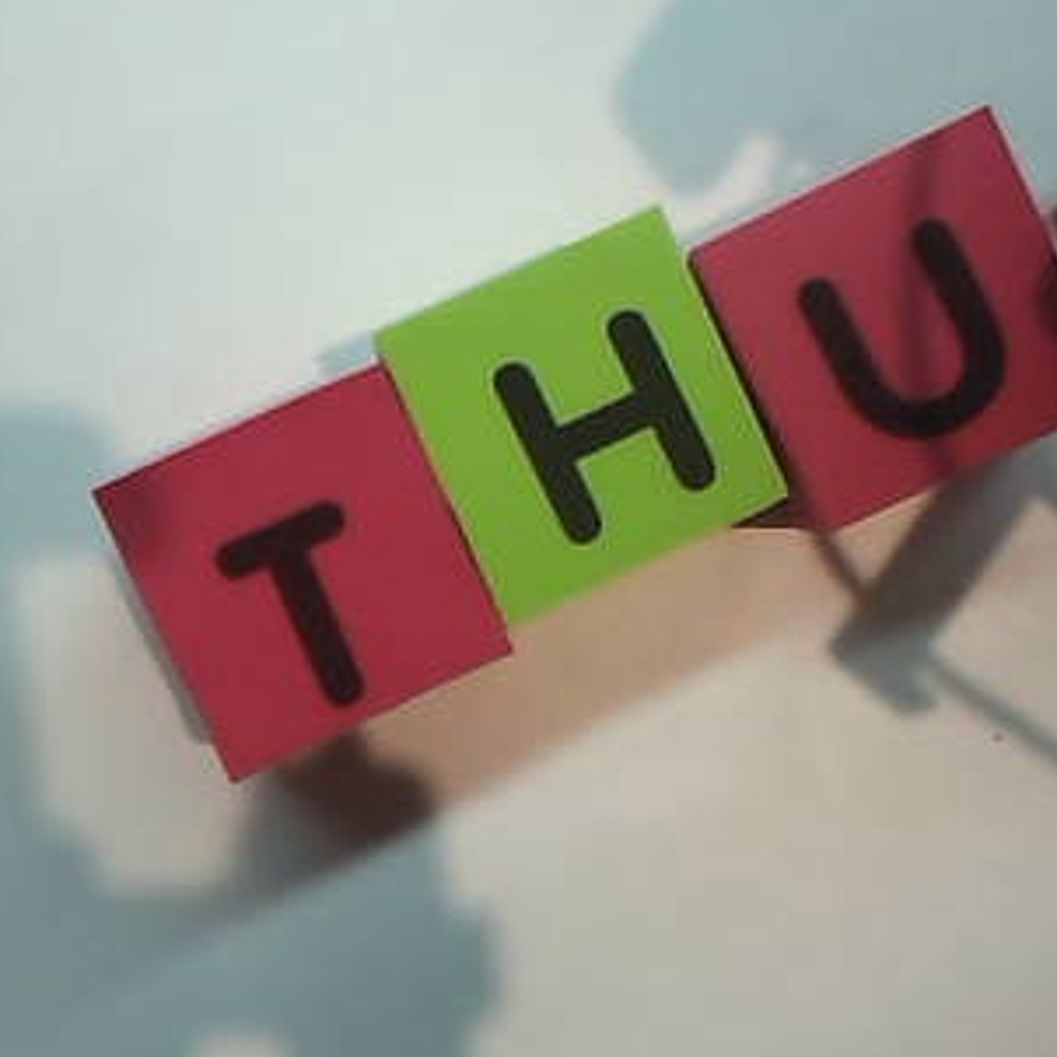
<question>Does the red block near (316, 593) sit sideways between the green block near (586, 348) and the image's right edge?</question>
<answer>no</answer>
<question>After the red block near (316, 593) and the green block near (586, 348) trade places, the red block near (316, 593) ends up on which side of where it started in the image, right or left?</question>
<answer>right</answer>
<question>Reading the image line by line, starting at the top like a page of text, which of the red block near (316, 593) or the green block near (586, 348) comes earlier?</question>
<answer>the green block</answer>
